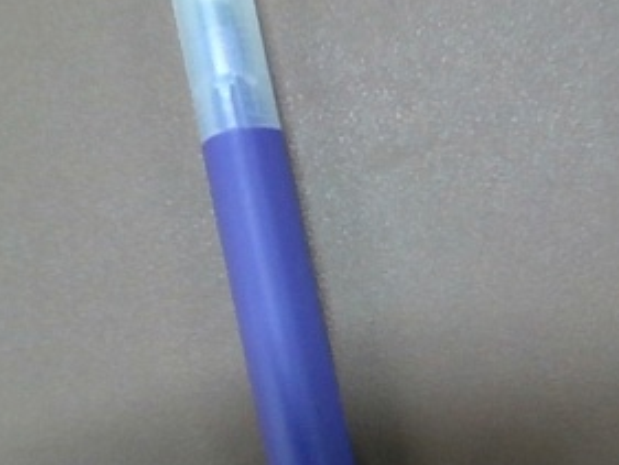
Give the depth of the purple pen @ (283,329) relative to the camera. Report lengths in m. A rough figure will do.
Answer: I'd estimate 0.15 metres.
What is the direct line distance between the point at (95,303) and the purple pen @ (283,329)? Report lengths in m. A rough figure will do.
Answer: Just about 0.04 metres.
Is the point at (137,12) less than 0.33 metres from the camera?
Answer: yes
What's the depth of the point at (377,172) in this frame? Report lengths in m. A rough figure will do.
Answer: Estimated at 0.15 metres.
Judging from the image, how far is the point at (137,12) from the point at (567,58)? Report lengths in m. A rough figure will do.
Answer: Around 0.08 metres.
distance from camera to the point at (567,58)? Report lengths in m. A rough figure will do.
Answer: The depth is 0.15 metres.
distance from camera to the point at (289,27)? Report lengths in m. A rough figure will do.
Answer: Around 0.16 metres.
